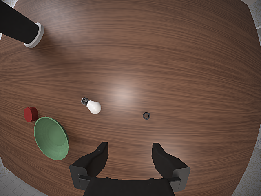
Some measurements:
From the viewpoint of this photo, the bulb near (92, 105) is 25 centimeters away.
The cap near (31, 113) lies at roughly 25 centimeters from the camera.
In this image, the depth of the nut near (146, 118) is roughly 27 centimeters.
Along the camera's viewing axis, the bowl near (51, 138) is 28 centimeters out.
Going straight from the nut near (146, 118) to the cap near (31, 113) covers 32 centimeters.
